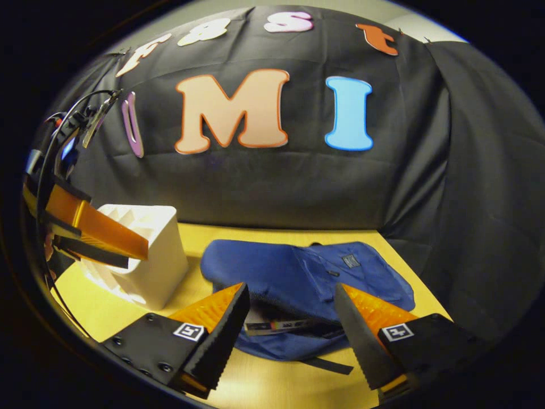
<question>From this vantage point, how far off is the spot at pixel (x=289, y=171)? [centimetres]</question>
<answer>57.3 cm</answer>
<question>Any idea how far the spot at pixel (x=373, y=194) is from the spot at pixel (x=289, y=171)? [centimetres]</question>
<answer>31.6 cm</answer>
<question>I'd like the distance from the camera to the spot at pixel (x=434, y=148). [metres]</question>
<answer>0.471 m</answer>
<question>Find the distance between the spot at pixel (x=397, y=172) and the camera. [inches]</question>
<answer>21.1 in</answer>
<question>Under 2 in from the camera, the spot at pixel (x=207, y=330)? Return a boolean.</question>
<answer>False</answer>
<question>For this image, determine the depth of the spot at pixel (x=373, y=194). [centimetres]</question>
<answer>57.7 cm</answer>
